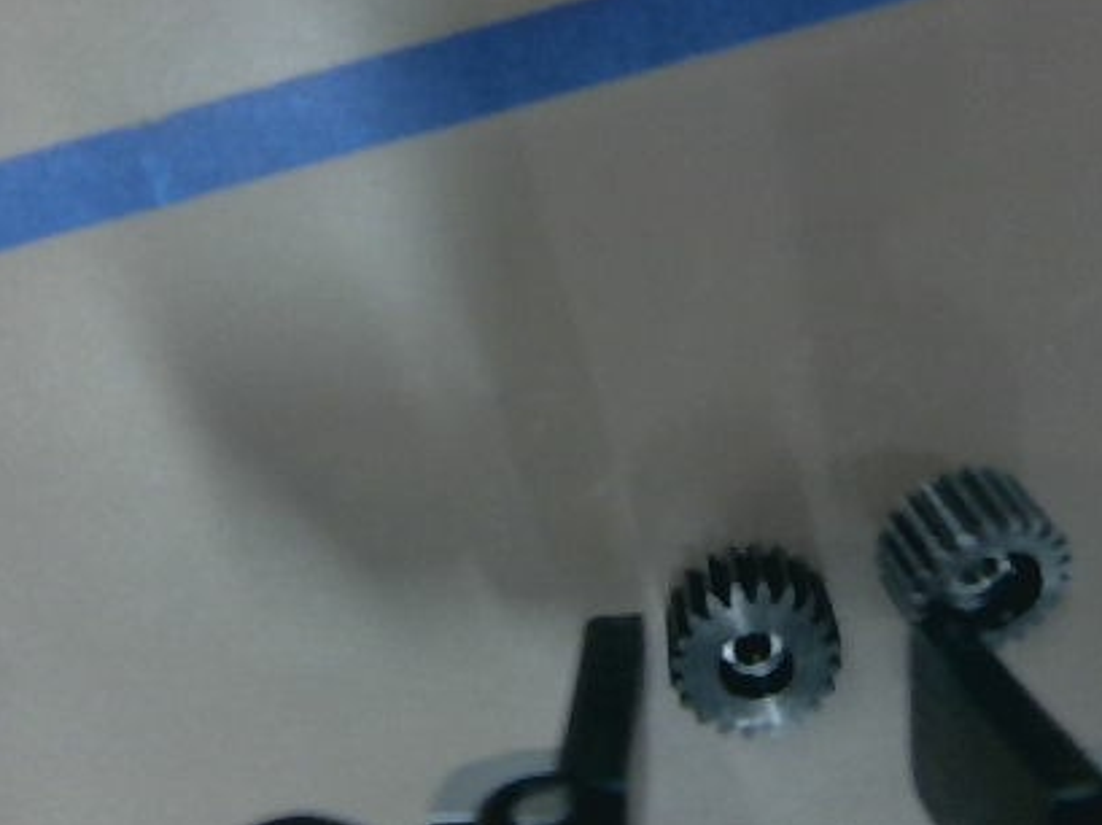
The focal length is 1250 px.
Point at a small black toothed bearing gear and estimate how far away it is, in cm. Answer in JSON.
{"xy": [753, 634], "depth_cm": 15.6}
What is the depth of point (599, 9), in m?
0.142
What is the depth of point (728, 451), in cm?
15.7
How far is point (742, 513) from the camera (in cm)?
16.0
